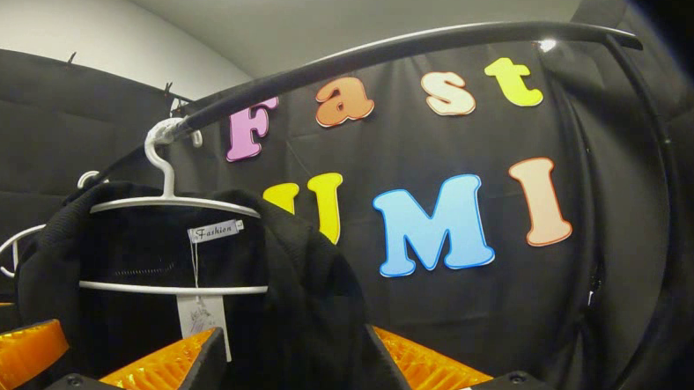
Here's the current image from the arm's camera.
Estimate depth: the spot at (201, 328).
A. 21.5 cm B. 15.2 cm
A
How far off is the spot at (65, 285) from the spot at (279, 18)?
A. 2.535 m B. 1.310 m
A
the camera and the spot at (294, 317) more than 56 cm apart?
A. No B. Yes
A
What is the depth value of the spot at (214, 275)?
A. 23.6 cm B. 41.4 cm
A
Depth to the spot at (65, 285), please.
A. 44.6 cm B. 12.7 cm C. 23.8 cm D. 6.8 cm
B
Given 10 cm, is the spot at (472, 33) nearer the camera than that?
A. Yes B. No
B
